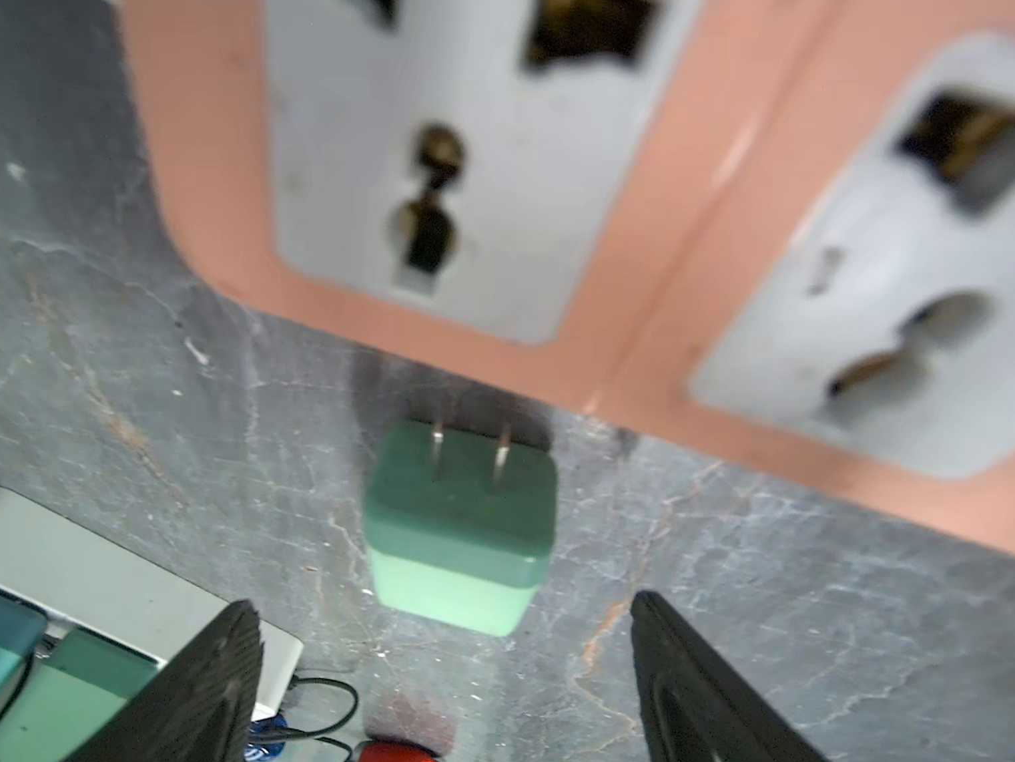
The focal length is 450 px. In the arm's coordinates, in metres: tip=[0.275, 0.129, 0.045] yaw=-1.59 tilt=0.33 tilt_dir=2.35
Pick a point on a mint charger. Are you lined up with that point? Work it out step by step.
Mint charger: at (460, 530)
Going straight down, the gripper lands at: (454, 591)
Gap right in the image ≈ 0.001 m
Gap up in the image ≈ 0.020 m
Image right, in the arm's axes = (cos(yaw), sin(yaw)) = (cos(-1.59), sin(-1.59)) = (-0.019, -1.000)
Image up, in the arm's axes = (-sin(yaw), cos(yaw)) = (1.000, -0.019)
Move = gap right * image right + gap up * image up = 0.001 * (-0.019, -1.000) + 0.020 * (1.000, -0.019) = (0.020, -0.001) m
Target = tip + move = (0.275, 0.129) + (0.020, -0.001) = (0.295, 0.128) m
Length of the move = sqrt(0.020^2 + (-0.001)^2) = 0.02002 m
Lined up (within 0.02 m)? 0.02002 >= 0.02, so no
